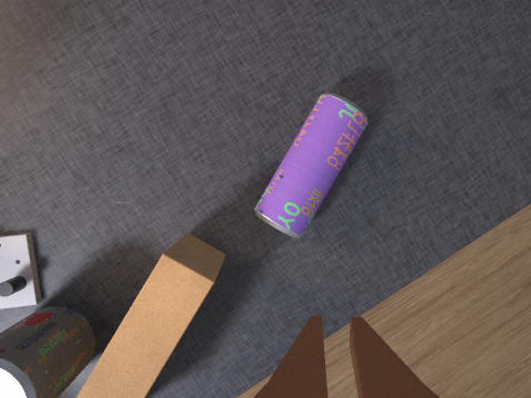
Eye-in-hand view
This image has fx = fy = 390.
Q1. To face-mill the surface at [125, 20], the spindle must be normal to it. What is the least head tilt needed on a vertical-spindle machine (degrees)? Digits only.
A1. 0

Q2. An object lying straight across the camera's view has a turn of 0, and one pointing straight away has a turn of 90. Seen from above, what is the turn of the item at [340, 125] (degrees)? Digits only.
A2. 60

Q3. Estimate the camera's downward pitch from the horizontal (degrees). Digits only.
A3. 86

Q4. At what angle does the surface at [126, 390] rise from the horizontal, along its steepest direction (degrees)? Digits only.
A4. 0

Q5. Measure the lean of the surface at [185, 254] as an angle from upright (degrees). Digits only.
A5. 0

